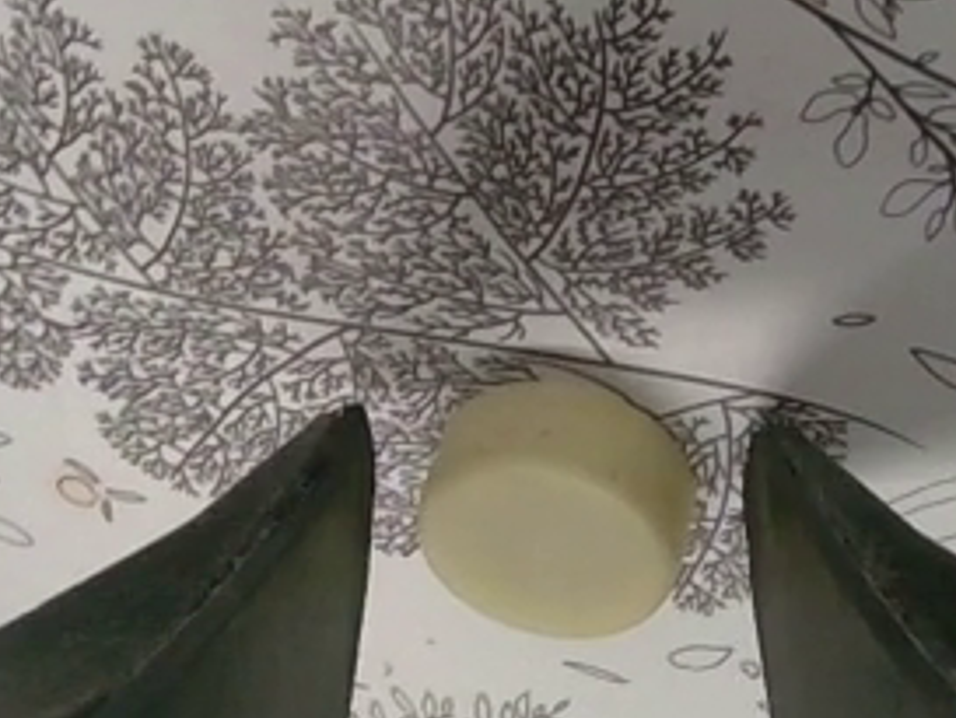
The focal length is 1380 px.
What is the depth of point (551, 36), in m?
0.12
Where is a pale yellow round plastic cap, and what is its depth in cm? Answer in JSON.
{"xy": [562, 495], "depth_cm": 14.0}
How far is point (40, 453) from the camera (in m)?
0.18
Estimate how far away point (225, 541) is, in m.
0.10
